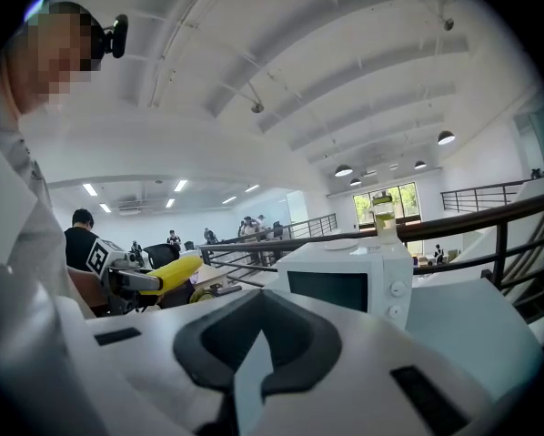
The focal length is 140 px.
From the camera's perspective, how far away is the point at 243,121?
9.196 feet

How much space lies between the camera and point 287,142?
415.2cm

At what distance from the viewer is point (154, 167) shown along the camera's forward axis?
1519 mm

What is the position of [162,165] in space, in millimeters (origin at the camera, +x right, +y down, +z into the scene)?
(-1609, -788, 1613)

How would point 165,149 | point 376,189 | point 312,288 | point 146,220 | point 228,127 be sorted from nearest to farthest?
point 312,288 → point 165,149 → point 228,127 → point 146,220 → point 376,189

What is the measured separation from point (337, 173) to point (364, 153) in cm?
271.8

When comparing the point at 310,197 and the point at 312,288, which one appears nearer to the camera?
the point at 312,288

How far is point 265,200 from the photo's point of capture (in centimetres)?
571.0

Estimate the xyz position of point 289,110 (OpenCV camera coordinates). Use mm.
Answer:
(435, -2500, 2721)

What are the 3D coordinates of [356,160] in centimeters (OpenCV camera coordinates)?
(371.9, -251.6, 530.8)

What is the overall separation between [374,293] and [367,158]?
6.661 meters

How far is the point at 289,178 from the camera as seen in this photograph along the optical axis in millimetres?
4111

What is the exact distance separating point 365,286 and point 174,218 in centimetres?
631.9

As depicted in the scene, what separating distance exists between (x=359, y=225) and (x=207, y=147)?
7018mm

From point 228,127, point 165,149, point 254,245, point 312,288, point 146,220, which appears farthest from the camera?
point 146,220

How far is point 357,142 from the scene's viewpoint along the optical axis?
13.468 ft

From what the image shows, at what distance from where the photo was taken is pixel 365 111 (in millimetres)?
2810

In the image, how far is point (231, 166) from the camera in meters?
2.583

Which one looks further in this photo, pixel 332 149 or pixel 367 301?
pixel 332 149

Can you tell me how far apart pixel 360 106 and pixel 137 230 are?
326.43 inches

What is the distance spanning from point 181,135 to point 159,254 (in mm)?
2199

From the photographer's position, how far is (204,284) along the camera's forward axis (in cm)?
109.7
